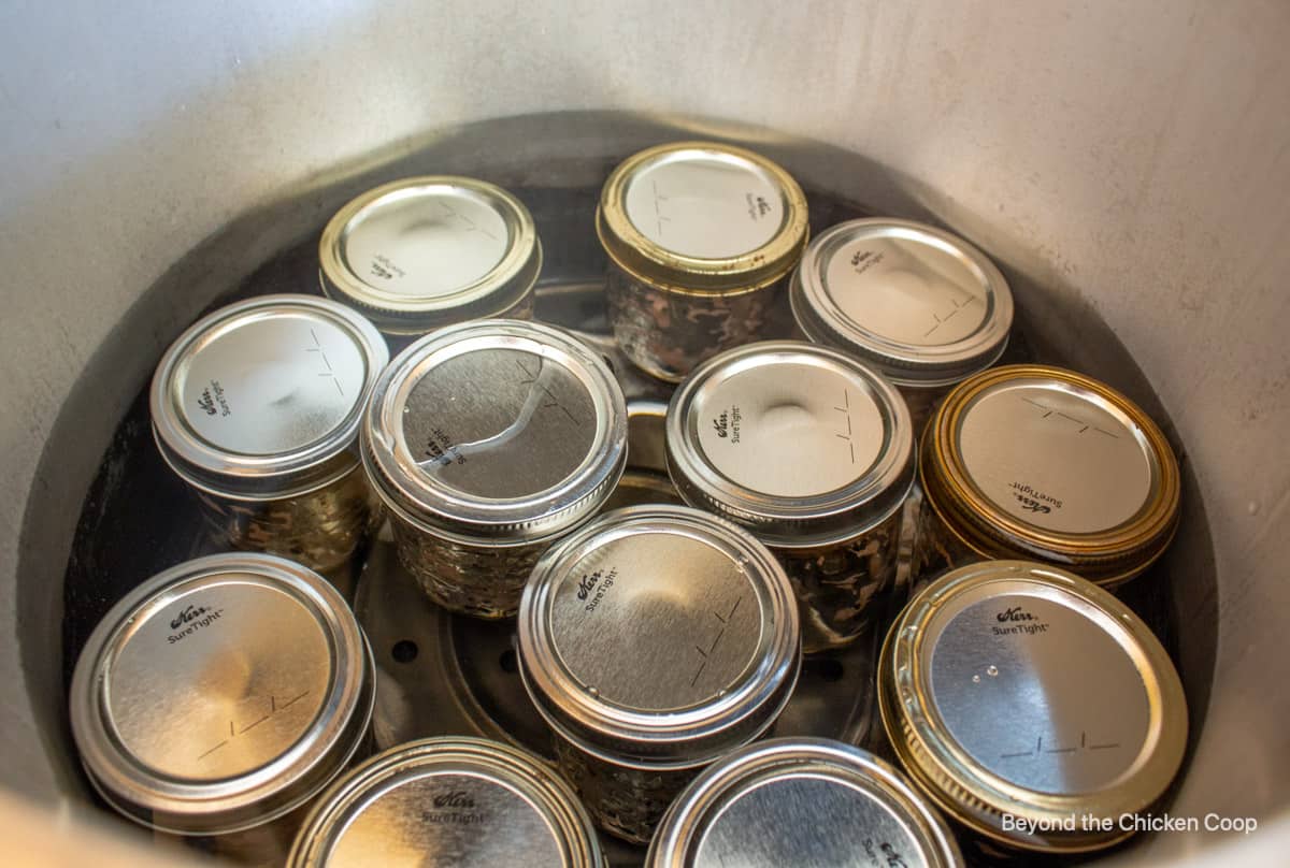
[request] Any idea how wide the canning jar located at (656, 654) is? I need it in centimeters. Leave out the unit.
[reply] 7.9
[request] Looking at the gold jar lid located at (1031, 706), how wide is it? I need it in centimeters. Leave out the unit.
[reply] 7.5
[request] Please report the distance between the lens and the canning jar located at (656, 654). I need it in centimeters. Leave out the unit.
[reply] 36.0
[request] i need the depth for the gold jar lid located at (1031, 706)
I need it in centimeters. Leave out the unit.
[reply] 35.8
